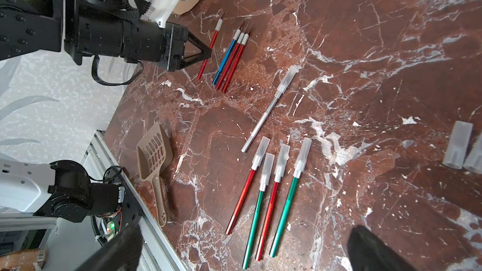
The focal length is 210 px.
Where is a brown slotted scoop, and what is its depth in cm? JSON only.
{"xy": [154, 152], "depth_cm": 47.0}
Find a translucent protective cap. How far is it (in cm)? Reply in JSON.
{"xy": [265, 139], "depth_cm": 31.0}
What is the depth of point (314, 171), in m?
0.264
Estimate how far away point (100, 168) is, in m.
0.611
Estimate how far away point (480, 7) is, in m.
0.217
